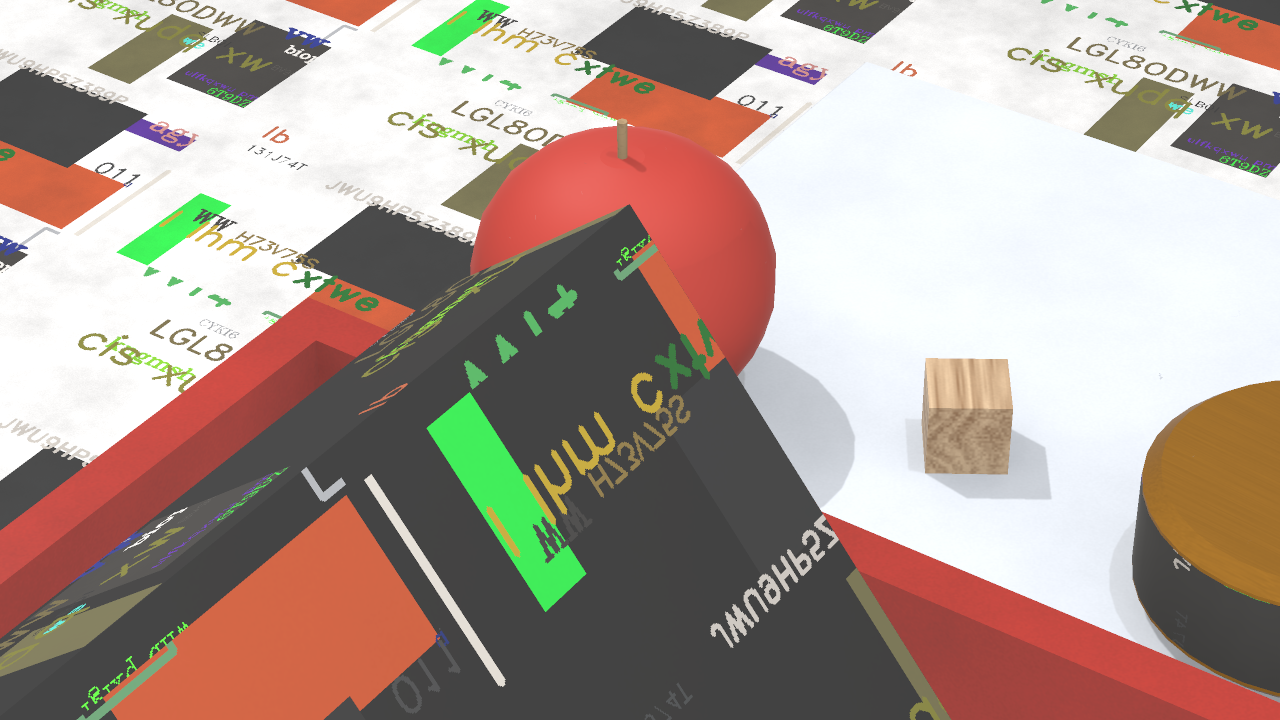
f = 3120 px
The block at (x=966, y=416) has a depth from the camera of 77.0 centimetres.
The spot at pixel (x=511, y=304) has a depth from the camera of 50.9 centimetres.
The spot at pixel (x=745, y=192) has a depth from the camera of 77.7 centimetres.
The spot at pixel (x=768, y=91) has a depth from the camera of 227.3 centimetres.
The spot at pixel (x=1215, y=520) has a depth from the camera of 71.1 centimetres.
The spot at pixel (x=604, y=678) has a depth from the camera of 50.2 centimetres.
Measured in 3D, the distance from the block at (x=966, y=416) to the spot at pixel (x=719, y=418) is 24.6 centimetres.
